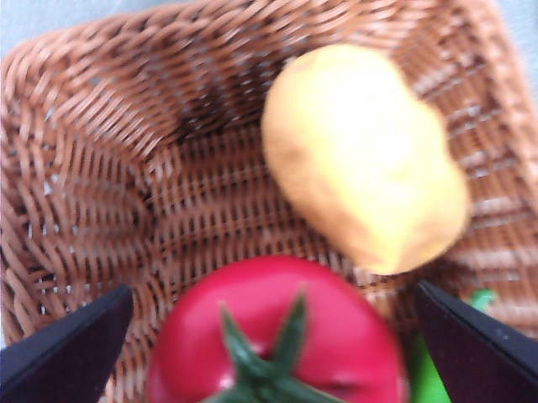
If someone looked at this image through the back of the sheet, on which side of the tomato at <274, 336> would they see the yellow-orange fruit at <362, 151>, right or left? Answer: Left.
If something were placed exactly halfway between the yellow-orange fruit at <362, 151> and the tomato at <274, 336>, would it appear to the left of the yellow-orange fruit at <362, 151>? Answer: Yes.
